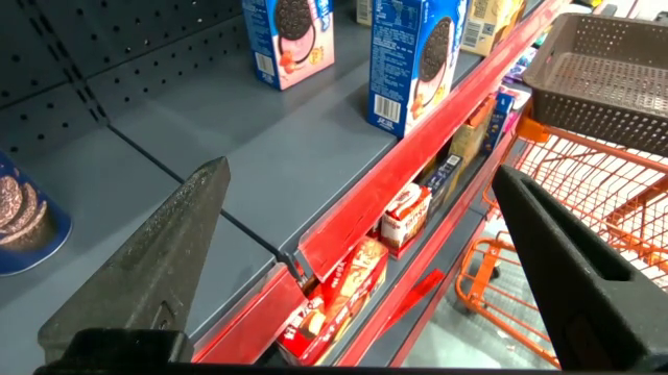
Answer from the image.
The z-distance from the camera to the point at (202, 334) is 22.6 centimetres.
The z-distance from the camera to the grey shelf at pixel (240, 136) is 36.4 centimetres.
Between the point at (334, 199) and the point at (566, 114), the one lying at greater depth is the point at (566, 114).
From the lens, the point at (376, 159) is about 34.9 centimetres away.
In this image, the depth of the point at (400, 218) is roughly 61.3 centimetres.
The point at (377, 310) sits 65.0 centimetres from the camera.
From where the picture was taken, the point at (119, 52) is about 37.6 centimetres away.
